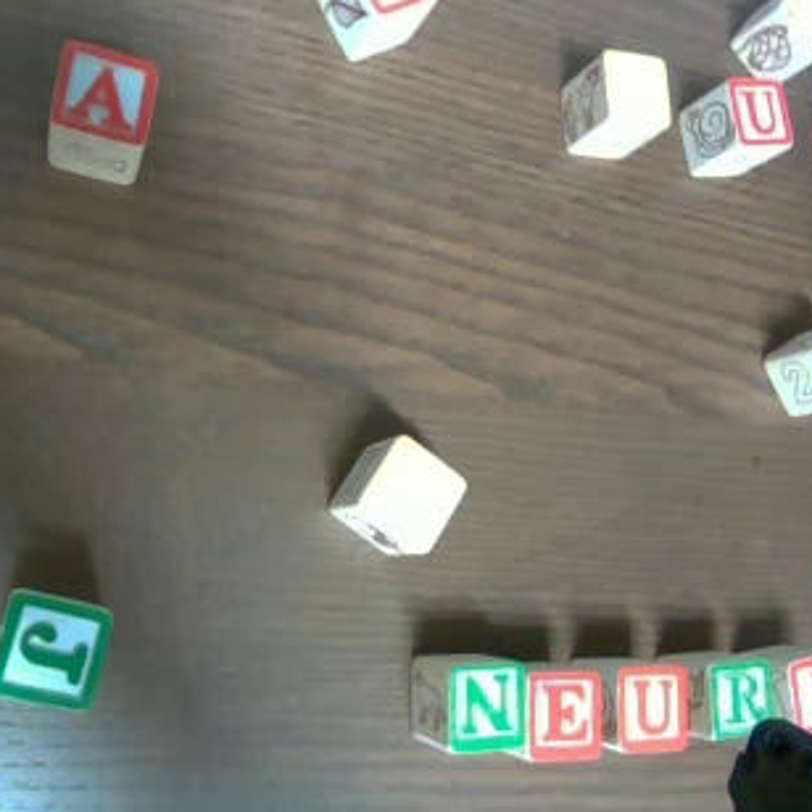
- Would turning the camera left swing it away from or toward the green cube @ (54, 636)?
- Toward
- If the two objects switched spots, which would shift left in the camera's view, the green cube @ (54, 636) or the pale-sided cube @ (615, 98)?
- The pale-sided cube
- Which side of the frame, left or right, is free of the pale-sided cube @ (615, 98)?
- Left
